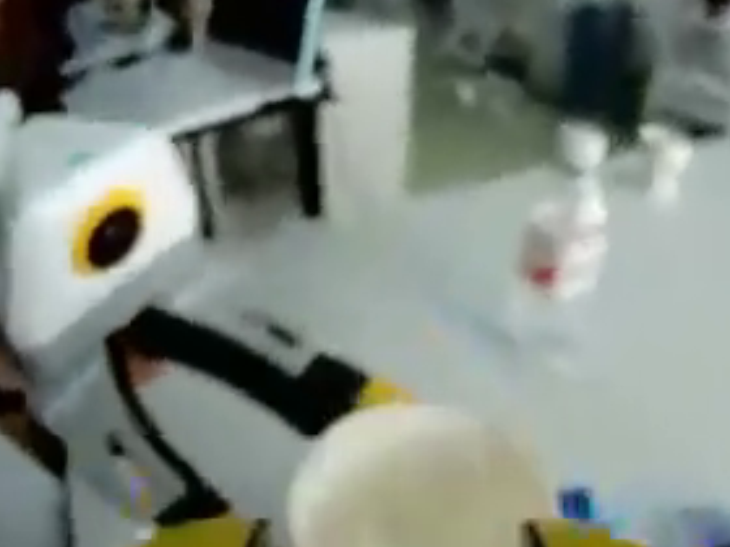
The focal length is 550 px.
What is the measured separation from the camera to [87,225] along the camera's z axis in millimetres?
138

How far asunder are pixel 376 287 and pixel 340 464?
14.86 inches

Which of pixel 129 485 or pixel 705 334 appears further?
pixel 705 334

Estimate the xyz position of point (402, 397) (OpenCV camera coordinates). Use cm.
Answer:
(1.3, 4.3, 18.9)

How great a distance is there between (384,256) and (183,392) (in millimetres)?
247

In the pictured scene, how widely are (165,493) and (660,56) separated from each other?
3.229m

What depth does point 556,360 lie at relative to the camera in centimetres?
41.8

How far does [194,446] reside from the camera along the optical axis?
35.6 centimetres

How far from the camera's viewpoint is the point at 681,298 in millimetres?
481

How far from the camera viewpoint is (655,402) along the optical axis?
370 mm

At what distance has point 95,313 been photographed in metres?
0.159

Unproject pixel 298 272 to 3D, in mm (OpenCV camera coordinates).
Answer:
(-65, -1, 542)

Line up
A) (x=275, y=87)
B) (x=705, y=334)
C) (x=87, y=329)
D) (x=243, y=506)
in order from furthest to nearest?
(x=275, y=87) > (x=705, y=334) > (x=243, y=506) > (x=87, y=329)

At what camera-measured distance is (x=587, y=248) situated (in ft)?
1.197

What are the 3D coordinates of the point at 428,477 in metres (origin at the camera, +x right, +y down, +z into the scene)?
(0.017, 0.056, 0.144)

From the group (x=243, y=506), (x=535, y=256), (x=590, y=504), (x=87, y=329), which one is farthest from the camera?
(x=535, y=256)

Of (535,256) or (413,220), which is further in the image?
(413,220)

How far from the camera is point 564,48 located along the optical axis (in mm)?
3035

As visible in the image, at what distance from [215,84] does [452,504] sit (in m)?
0.561

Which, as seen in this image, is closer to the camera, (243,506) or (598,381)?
(243,506)

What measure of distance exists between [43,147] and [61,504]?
0.281m

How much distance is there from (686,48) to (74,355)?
10.512 ft

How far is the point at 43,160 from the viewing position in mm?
135
